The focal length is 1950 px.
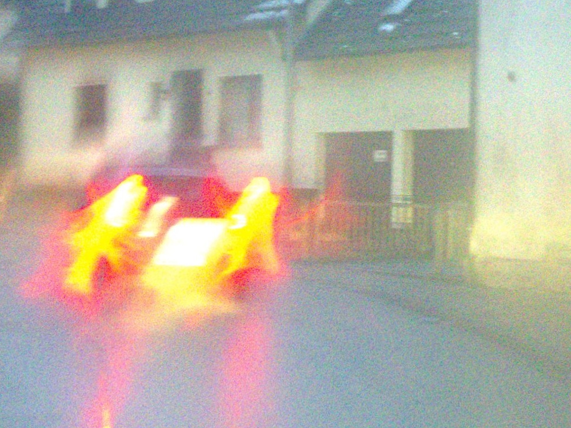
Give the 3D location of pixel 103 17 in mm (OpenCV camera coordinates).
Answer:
(-3894, -4164, 41766)

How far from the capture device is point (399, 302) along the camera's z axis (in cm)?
2095

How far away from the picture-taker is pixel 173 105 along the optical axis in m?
39.3

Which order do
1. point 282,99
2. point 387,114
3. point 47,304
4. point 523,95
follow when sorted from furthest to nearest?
point 282,99, point 387,114, point 523,95, point 47,304

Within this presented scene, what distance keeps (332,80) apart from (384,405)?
22.6 m

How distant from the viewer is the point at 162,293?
19672mm

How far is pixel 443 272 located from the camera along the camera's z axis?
80.2 feet

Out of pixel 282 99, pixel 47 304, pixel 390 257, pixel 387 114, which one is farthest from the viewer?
pixel 282 99

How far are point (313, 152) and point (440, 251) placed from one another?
6.27 m

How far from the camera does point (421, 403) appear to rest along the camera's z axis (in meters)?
12.5

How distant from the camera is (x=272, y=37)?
3651 centimetres

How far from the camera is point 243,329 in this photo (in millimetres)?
19798

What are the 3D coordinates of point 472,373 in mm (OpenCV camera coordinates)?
(1376, 1164, 14272)

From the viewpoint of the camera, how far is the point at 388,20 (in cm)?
3366

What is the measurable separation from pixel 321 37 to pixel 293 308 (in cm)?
1569

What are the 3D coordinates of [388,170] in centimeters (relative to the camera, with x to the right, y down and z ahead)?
(176, -74, 3353)

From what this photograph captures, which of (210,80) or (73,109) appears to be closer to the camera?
(210,80)

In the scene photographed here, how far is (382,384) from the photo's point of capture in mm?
13110

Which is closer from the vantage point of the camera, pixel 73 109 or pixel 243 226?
pixel 243 226

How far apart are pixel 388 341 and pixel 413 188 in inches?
642

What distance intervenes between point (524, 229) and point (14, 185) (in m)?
24.8

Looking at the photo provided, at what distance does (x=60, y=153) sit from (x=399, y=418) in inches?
1258

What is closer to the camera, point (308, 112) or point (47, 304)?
point (47, 304)
